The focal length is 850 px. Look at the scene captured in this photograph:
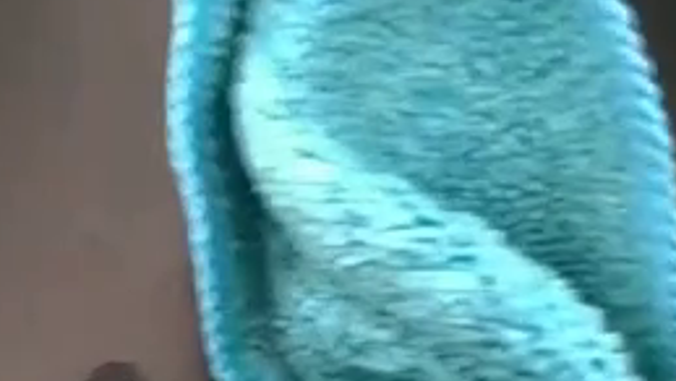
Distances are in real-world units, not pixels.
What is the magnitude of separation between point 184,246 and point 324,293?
0.094ft

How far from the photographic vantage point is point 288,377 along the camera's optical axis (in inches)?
3.91

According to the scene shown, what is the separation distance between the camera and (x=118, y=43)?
121 mm

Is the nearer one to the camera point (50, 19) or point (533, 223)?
point (533, 223)

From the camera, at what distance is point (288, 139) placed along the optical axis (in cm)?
8.9

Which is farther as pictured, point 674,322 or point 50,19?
point 50,19

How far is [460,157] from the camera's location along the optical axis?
0.092 metres

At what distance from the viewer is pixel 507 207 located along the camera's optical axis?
3.63 inches

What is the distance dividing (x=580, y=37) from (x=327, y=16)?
25mm

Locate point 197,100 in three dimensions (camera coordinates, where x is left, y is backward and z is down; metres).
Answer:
(0.016, -0.094, -0.010)

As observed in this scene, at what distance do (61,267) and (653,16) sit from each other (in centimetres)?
9.4

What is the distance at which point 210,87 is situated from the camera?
94mm

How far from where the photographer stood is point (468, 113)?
0.092 metres

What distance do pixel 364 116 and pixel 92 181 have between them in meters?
0.042

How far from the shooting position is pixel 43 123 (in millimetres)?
115

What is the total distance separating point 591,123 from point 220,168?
0.129ft

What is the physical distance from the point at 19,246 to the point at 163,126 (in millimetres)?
26

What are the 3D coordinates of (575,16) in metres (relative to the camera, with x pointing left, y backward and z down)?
(-0.023, -0.086, -0.017)

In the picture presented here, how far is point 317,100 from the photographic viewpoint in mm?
91

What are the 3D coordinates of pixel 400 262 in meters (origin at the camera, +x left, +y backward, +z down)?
(-0.006, -0.083, 0.007)
